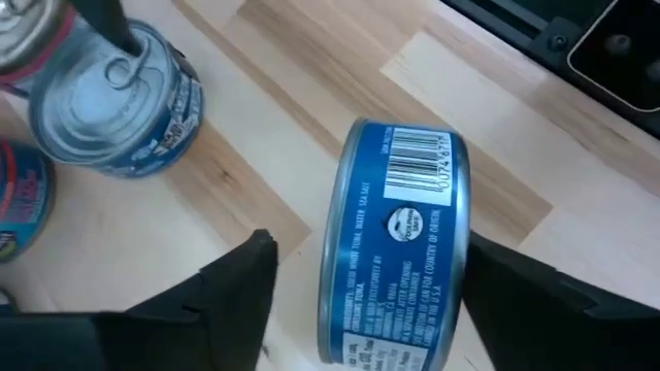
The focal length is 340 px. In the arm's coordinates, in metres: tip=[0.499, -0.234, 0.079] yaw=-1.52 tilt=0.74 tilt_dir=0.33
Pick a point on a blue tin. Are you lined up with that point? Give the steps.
Blue tin: pixel (397, 242)
Where the gripper would land if it went straight down: (363, 246)
Error right in the picture ≈ 0.013 m
Error up in the picture ≈ -0.005 m
Picture right, in the arm's axes = (cos(yaw), sin(yaw)) = (cos(-1.52), sin(-1.52)) = (0.051, -0.999)
Picture up, in the arm's axes = (-sin(yaw), cos(yaw)) = (0.999, 0.051)
Move = error right × picture right + error up × picture up = 0.013 × (0.051, -0.999) + (-0.005) × (0.999, 0.051) = (-0.004, -0.013) m
Target = tip + move = (0.499, -0.234) + (-0.004, -0.013) = (0.495, -0.247) m
Length of the move = √((-0.004)² + (-0.013)²) = 0.014 m
Lined up (within 0.02 m)? 0.014 < 0.02, so yes
